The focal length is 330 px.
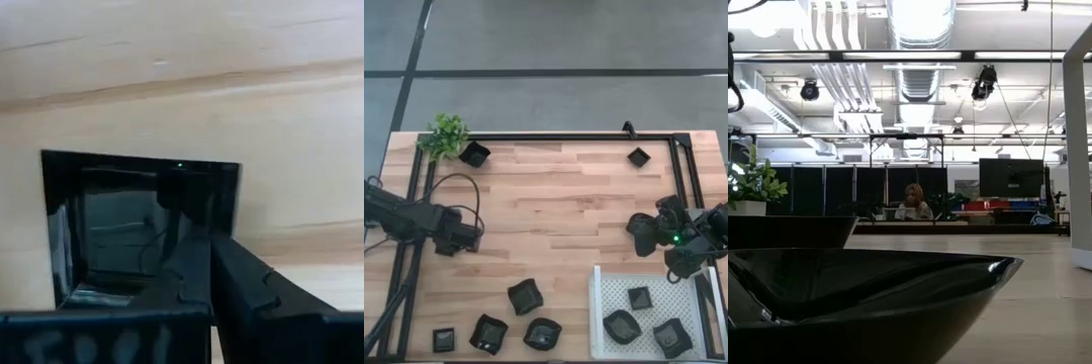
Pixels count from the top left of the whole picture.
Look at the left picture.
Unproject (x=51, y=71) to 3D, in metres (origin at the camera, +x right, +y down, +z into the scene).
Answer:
(-0.044, -0.037, 0.110)

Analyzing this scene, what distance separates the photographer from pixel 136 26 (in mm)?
103

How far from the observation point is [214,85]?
4.22 inches

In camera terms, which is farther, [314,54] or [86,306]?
[86,306]

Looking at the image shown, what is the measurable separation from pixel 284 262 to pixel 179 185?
51mm

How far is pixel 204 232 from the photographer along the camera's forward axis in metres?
0.104

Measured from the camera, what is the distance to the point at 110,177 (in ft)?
0.393

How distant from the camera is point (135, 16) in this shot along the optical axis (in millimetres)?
102

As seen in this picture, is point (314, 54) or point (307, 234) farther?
point (307, 234)

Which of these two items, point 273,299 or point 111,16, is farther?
point 111,16

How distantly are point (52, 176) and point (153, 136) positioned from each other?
1.63 inches

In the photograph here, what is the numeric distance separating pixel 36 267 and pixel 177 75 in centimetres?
9.7

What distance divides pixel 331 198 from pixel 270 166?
0.083 ft

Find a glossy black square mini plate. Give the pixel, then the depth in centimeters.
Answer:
(114, 217), 12.3 centimeters

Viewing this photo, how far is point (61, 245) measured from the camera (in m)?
0.130

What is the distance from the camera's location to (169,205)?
0.394ft

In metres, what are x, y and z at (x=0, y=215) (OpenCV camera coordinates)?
(-0.072, 0.014, 0.130)

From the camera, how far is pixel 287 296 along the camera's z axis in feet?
0.207
